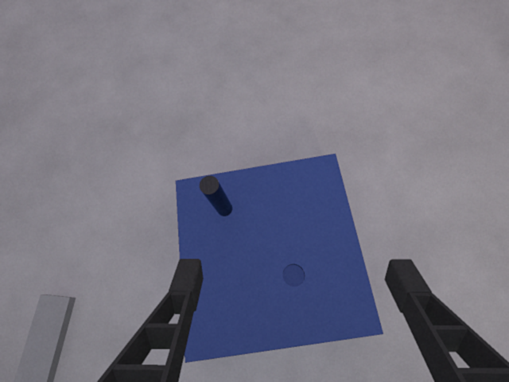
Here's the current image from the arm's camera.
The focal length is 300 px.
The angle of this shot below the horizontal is 70°.
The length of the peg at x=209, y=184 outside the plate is 50mm.
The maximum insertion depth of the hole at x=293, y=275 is 6mm.
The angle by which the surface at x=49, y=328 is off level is 0°.
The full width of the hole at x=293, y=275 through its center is 15mm.
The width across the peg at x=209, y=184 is 12mm.
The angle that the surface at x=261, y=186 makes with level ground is 0°.
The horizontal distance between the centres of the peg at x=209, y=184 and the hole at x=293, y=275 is 68mm.
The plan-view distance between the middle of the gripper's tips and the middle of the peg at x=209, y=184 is 69mm.
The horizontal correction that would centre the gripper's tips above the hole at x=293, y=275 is 4mm.
